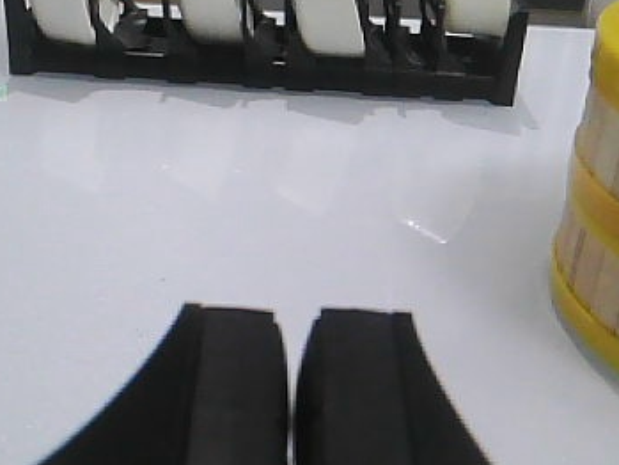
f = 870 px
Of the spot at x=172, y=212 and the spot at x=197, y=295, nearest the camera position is the spot at x=197, y=295.
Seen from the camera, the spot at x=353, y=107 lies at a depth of 67.6 centimeters.
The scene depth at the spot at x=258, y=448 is 8.8 centimeters.
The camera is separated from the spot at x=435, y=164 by 59.7 centimeters.
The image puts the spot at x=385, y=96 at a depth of 69.6 centimeters.
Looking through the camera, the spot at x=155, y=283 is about 44.6 centimeters away.
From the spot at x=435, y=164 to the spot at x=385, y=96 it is 12.0 centimeters.
